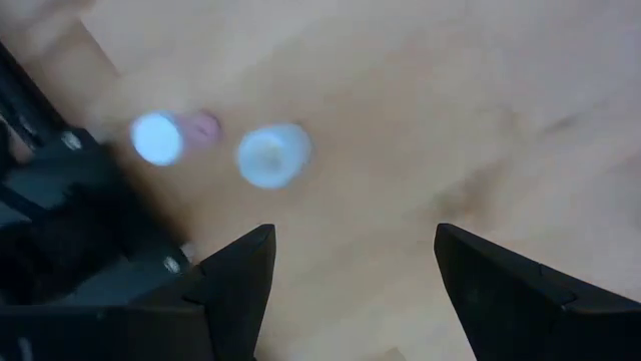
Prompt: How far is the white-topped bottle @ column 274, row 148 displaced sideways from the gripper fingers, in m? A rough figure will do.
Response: 0.04 meters to the left.

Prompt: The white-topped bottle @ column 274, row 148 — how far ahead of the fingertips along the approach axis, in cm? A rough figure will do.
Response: 7 centimeters.

